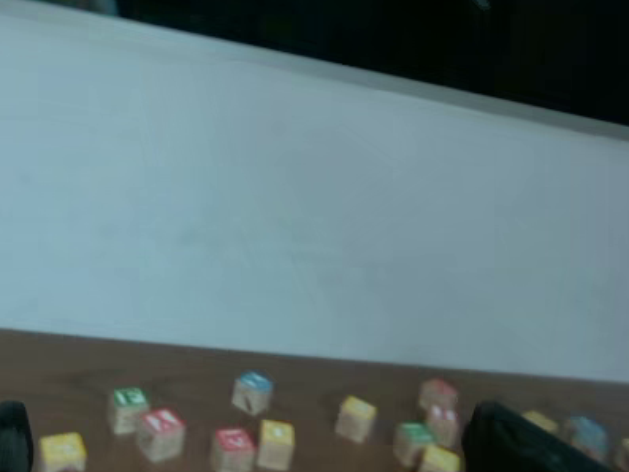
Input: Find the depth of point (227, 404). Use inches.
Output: around 21.5 in
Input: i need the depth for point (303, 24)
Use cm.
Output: around 61.6 cm
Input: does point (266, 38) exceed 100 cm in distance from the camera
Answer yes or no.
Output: no
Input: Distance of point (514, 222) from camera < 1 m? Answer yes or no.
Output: yes
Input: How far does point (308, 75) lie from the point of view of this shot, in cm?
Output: around 60.9 cm
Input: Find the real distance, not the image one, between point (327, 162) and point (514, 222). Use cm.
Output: around 28.4 cm
